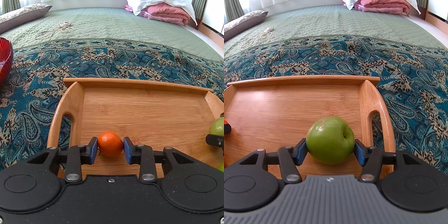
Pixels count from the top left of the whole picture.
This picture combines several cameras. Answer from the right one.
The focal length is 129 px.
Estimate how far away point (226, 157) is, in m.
0.167
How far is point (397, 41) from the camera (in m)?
0.401
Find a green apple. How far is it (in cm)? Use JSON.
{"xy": [330, 139], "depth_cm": 11.1}
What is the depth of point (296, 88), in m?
0.252
